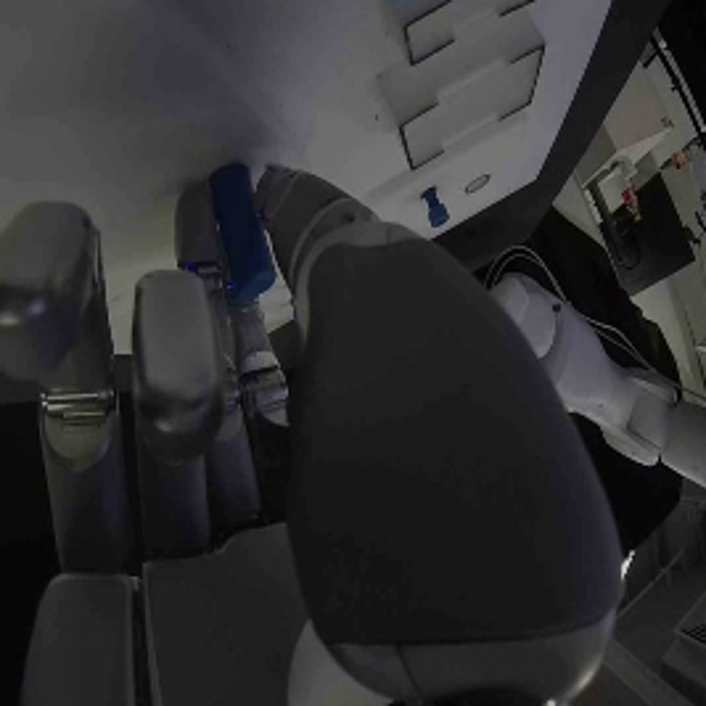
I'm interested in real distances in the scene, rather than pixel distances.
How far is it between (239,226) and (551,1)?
0.495ft

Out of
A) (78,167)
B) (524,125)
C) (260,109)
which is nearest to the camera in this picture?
(78,167)

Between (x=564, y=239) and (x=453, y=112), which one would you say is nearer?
(x=453, y=112)

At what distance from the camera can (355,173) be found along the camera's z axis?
17.5cm

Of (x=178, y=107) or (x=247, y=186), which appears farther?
(x=247, y=186)

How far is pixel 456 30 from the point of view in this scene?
96mm

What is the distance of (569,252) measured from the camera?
3.963 ft

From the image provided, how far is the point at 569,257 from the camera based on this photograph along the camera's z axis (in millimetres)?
1205

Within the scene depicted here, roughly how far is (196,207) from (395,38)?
86 mm

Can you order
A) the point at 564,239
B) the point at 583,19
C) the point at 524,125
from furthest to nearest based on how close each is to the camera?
the point at 564,239, the point at 524,125, the point at 583,19

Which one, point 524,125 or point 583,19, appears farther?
point 524,125

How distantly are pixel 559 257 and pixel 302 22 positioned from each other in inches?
55.21

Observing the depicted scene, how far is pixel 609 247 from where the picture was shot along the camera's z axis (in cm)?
132.0

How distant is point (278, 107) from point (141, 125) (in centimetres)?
5.0

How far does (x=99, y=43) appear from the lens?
0.053 m

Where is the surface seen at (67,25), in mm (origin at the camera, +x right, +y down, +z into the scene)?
(-59, -53, 45)

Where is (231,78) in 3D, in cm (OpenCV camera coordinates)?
(-3.4, -6.2, 8.5)

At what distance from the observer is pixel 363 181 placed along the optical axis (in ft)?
0.606

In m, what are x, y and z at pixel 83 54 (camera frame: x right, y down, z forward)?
(-0.059, -0.052, 0.053)

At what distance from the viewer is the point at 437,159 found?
19.0cm

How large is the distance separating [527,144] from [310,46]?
21.0cm

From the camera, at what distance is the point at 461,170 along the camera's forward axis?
0.214m
